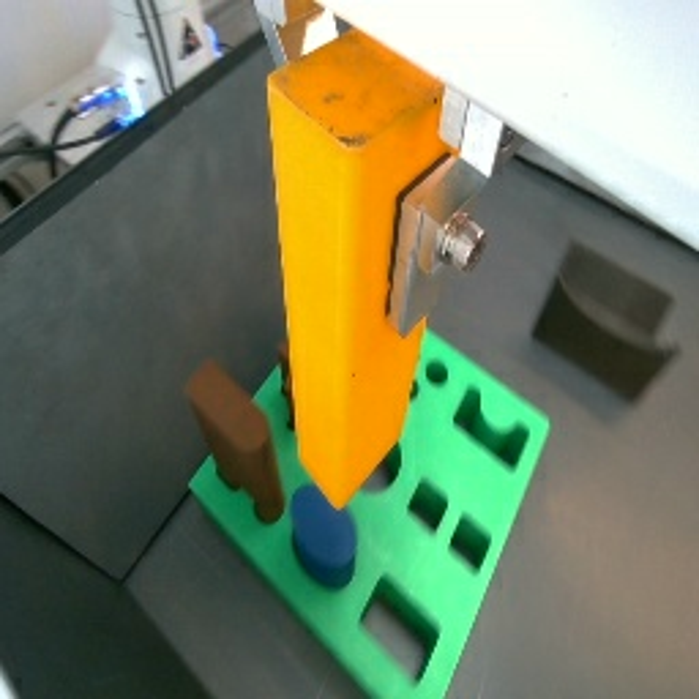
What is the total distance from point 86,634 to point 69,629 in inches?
0.48

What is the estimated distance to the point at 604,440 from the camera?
0.434 m

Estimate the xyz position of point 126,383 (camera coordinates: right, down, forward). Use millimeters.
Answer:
(-186, 20, 370)

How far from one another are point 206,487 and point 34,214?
216 mm

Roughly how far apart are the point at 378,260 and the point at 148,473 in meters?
0.324

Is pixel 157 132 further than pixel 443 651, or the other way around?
pixel 157 132

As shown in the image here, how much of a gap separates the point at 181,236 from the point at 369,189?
0.328m

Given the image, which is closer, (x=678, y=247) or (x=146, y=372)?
(x=146, y=372)

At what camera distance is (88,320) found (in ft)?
1.151

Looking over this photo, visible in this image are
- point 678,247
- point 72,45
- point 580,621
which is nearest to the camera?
point 580,621

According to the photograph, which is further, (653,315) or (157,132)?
(653,315)

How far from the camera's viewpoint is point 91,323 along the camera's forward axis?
35.2 cm

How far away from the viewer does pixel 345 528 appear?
0.965 feet

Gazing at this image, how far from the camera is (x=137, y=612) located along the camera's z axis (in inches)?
13.78

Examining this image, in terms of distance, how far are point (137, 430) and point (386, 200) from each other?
32.7 centimetres

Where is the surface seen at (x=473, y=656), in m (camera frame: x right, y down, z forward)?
(0.109, 0.187, 0.348)

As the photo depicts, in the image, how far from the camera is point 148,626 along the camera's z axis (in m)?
0.345

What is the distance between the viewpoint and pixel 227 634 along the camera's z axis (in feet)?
1.155

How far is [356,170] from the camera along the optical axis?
108 mm

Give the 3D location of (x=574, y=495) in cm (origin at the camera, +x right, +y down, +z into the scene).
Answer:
(22.5, 10.3, 40.9)

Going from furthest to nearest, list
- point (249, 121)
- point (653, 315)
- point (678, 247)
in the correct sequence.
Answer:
1. point (678, 247)
2. point (653, 315)
3. point (249, 121)

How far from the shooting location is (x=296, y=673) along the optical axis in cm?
34.1
